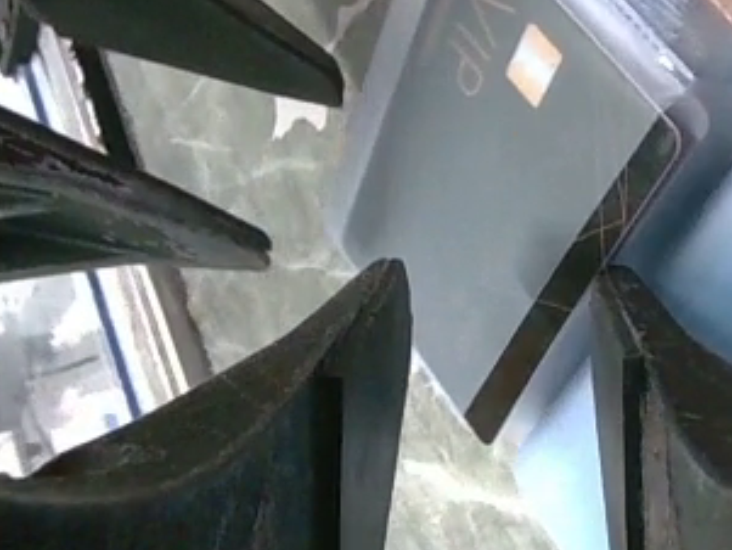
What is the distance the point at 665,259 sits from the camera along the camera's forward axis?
0.136m

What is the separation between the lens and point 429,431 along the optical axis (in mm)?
236

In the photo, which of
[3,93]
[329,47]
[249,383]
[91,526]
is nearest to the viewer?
[91,526]

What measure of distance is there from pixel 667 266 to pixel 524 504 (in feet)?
0.291

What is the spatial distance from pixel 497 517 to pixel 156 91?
0.661 feet

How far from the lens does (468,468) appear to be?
22.4cm

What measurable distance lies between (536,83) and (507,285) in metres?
0.037

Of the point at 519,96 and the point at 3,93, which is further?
the point at 3,93

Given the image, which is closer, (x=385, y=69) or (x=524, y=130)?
(x=524, y=130)

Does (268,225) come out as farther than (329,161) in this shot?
Yes

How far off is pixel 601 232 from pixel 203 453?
76 mm

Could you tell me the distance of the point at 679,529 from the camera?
7.1cm

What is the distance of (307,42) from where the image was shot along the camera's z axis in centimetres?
19.7

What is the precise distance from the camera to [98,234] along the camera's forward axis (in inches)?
7.83

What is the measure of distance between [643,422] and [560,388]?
2.93 inches

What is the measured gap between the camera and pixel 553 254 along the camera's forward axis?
0.490 feet

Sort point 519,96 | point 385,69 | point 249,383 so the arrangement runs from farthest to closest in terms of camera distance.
point 385,69
point 519,96
point 249,383

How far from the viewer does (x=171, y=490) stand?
0.221 feet

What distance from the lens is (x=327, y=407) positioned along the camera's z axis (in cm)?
10.3

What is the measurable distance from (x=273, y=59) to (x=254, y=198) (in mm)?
99

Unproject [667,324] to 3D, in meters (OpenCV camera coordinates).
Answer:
(0.035, 0.006, 0.109)

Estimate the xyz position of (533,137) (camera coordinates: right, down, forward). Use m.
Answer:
(0.026, -0.021, 0.145)

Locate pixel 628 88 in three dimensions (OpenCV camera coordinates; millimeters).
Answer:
(36, -25, 127)
